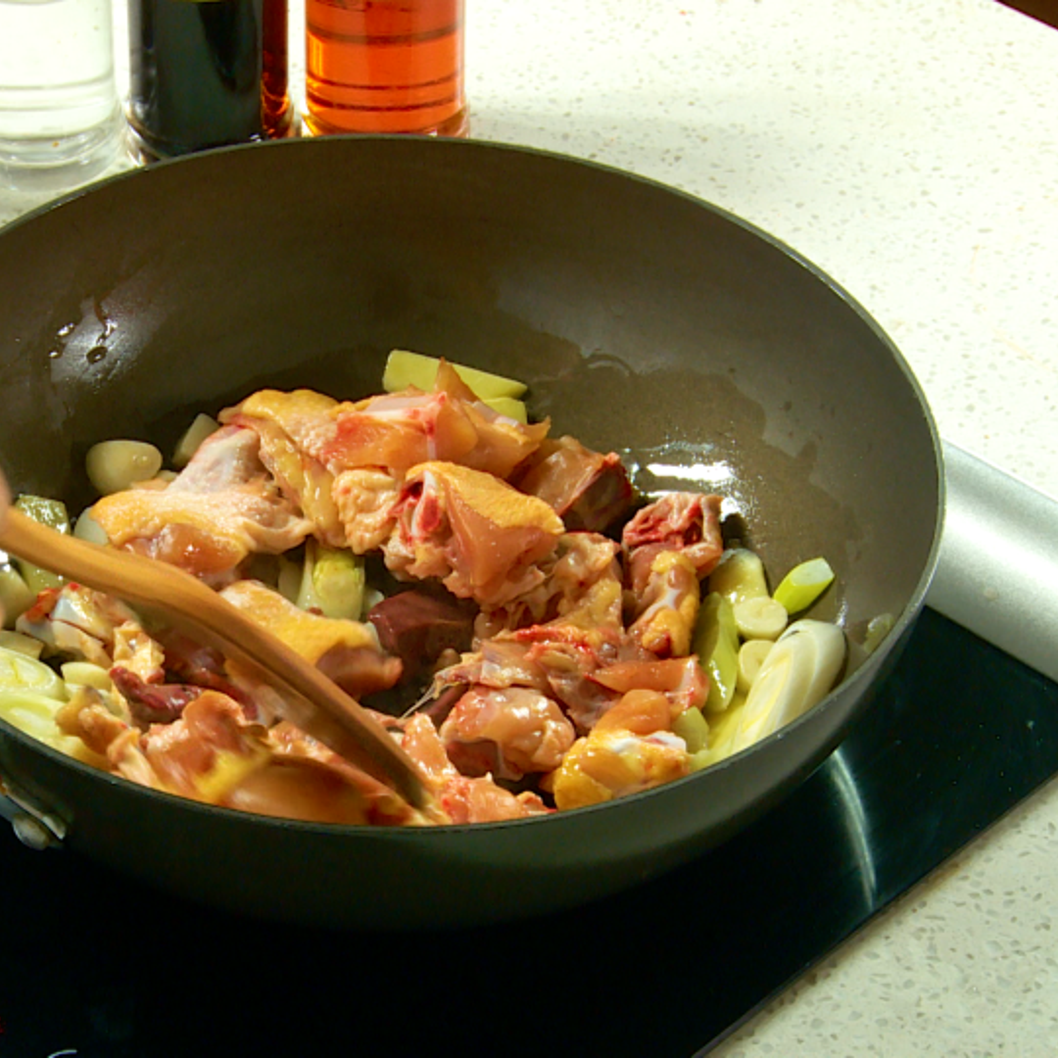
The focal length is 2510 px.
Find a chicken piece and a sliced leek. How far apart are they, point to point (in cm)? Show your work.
Chicken piece: pixel (432, 432), depth ≈ 75.1 cm
Sliced leek: pixel (430, 365), depth ≈ 80.7 cm
Offset in the image plane ≈ 2.4 cm
Depth offset = 80.7 - 75.1 = 5.6 cm
Straight-line distance = √(offset in the image plane² + depth offset²) = √(2.4² + 5.6²) = 6.1 cm
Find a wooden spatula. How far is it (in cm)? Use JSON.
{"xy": [161, 602], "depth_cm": 56.9}
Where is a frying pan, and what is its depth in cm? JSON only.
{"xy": [467, 294], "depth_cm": 81.3}
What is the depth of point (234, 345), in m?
0.808
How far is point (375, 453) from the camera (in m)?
0.756
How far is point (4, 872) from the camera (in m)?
0.660
